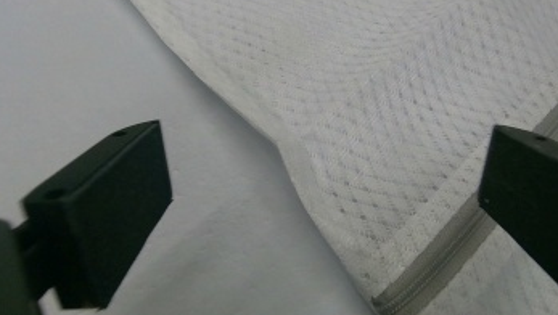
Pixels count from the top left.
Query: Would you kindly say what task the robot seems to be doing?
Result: Handling a white mesh fabric item
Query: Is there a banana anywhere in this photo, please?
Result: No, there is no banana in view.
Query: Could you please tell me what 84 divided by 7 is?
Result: 12
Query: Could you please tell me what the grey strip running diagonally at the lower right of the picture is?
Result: A zipper
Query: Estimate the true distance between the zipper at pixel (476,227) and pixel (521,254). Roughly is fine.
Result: 0.02 metres
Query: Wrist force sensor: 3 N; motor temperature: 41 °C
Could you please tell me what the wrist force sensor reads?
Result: 3 N
